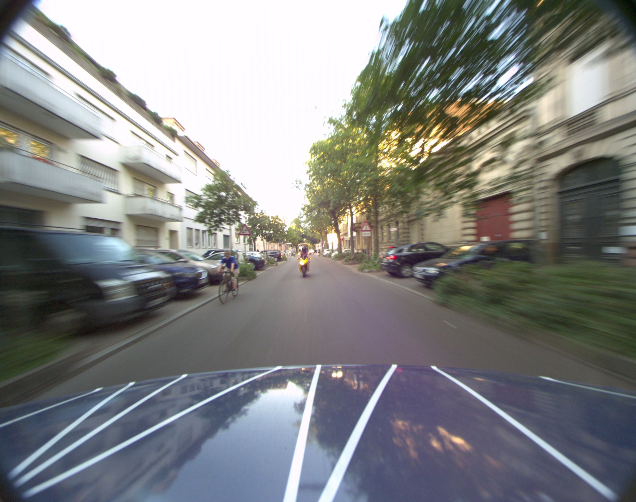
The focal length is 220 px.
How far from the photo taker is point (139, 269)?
536cm

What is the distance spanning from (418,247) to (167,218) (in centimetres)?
1492

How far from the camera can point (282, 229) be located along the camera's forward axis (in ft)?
112

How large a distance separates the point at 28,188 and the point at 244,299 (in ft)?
24.6

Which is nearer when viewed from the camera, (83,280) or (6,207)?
(83,280)

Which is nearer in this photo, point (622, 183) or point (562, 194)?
point (622, 183)

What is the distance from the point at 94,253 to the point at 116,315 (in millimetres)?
1550

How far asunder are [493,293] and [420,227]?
16722 mm

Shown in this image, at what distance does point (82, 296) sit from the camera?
381 cm

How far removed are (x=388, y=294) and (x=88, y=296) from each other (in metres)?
7.44

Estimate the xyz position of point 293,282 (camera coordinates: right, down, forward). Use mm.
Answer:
(-1329, 1475, 11377)

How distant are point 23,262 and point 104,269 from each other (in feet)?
3.34

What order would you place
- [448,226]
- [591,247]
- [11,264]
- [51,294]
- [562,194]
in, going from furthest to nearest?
[448,226] > [562,194] > [591,247] > [11,264] > [51,294]

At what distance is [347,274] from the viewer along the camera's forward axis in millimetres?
13816

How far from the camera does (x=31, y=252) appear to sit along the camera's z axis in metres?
3.73

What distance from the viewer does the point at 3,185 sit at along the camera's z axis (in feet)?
21.3

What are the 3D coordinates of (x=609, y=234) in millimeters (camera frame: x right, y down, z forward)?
(9846, -640, 7569)

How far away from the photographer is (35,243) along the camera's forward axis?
3.82 m

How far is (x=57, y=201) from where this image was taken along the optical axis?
27.7ft

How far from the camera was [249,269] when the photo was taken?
42.5 ft

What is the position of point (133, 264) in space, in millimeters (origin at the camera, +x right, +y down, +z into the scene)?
(-4499, 276, 5410)

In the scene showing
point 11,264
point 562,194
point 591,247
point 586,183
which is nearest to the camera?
point 11,264
